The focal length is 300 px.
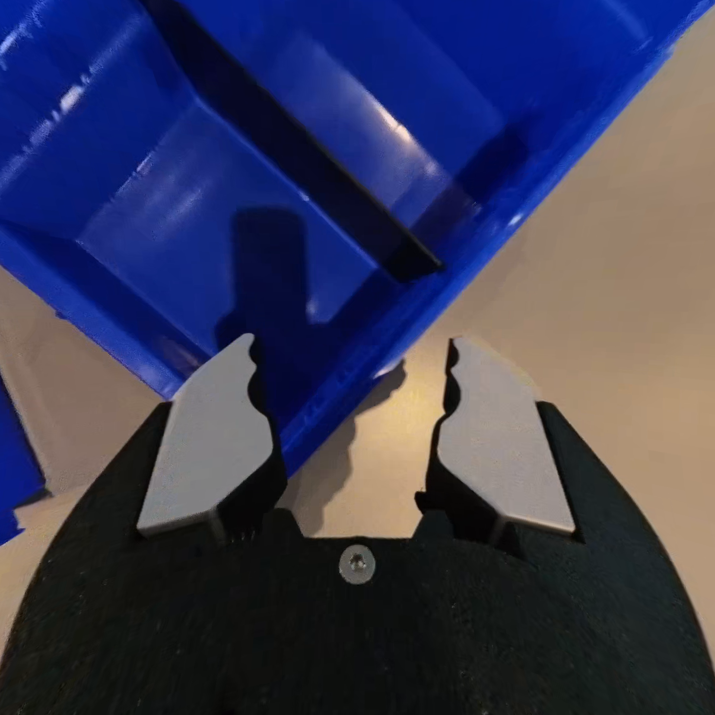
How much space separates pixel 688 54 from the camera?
211mm

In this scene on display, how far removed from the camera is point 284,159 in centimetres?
18.4

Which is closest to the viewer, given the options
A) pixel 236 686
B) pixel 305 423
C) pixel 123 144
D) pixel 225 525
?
pixel 236 686

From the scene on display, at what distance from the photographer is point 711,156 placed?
0.217 meters

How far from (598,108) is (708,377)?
231mm

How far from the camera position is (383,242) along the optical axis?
0.172 metres

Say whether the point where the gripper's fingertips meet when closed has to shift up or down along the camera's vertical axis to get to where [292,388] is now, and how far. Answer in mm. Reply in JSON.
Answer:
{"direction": "down", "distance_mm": 32}

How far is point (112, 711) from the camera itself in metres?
0.036

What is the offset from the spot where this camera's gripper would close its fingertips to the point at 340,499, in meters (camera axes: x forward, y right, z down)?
(0.087, -0.012, 0.118)

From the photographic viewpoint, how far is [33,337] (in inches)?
8.32

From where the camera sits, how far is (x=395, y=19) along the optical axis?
0.196 meters

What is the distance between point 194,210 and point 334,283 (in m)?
0.108

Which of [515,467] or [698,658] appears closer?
[698,658]

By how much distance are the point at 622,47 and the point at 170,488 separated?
0.249 metres

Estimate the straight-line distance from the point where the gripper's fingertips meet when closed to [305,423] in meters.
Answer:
0.051

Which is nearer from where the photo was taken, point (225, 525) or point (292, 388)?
point (225, 525)

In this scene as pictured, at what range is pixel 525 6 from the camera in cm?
15.4

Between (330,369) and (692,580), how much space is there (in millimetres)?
342

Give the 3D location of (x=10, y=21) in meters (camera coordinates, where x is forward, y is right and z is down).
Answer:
(0.123, -0.142, -0.138)

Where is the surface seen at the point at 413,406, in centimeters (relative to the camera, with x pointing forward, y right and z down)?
(22.6, 4.2, 3.7)

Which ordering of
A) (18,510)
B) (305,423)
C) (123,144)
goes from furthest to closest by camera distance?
1. (18,510)
2. (123,144)
3. (305,423)

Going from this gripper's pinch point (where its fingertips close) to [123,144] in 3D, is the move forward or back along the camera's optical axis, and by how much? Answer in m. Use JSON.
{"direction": "forward", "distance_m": 0.043}

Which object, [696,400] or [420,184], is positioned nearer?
[420,184]

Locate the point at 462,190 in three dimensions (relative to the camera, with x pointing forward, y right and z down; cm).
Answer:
(20.9, 7.3, -11.6)

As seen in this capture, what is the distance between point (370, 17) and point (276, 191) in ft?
0.411

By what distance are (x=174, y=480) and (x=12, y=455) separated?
23.9cm

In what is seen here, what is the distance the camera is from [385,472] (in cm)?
22.9
